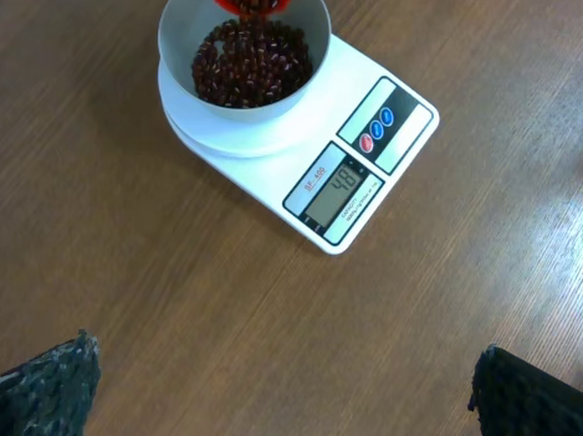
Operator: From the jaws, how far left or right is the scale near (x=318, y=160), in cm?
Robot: Right 2.1 centimeters
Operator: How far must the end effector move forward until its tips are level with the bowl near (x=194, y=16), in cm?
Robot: 27.5 centimeters
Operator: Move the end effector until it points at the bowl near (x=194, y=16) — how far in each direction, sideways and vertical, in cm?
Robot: Left 7.5 centimeters, up 7.9 centimeters
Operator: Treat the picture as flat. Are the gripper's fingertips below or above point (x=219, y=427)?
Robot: Above
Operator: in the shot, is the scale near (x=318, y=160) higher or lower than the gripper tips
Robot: Higher
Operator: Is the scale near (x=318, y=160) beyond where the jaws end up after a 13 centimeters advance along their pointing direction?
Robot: Yep
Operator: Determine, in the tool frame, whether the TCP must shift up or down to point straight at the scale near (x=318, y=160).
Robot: Down
